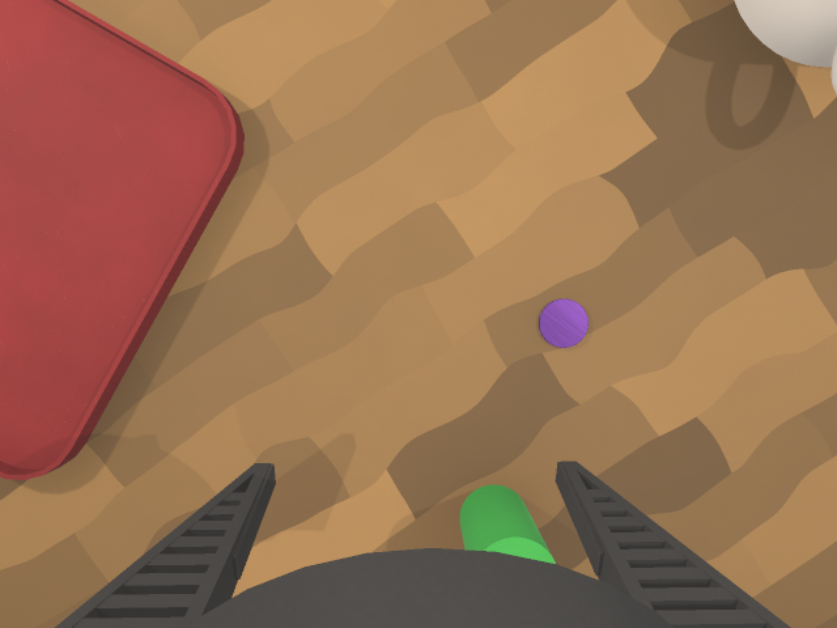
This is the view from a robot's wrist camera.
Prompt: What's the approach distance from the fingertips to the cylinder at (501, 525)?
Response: 48 millimetres

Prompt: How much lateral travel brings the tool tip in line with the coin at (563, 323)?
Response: right by 69 millimetres

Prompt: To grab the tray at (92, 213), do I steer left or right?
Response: left

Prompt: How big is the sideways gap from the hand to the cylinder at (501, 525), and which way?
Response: right by 34 millimetres

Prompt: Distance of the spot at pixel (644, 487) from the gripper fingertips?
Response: 156 millimetres

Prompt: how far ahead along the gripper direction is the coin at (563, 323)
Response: 108 millimetres

